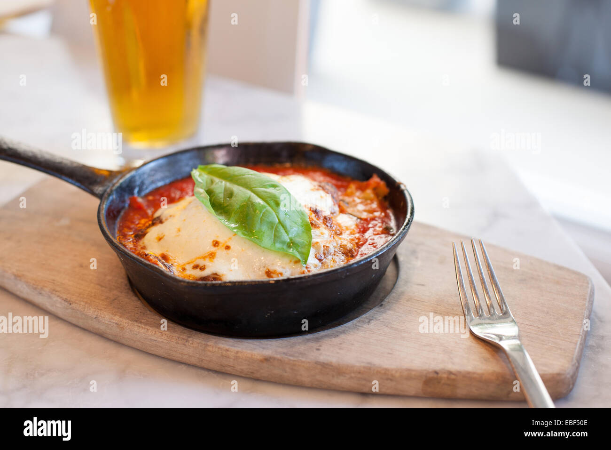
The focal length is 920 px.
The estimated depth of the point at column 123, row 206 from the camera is 51.8 centimetres.
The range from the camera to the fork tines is 47.0 centimetres.
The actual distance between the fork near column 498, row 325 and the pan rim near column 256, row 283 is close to 12.5 centimetres.
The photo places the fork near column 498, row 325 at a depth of 45.4 centimetres.
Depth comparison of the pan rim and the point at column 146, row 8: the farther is the point at column 146, row 8.
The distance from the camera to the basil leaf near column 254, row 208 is 45.4 centimetres.
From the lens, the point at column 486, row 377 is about 42.8 centimetres away.
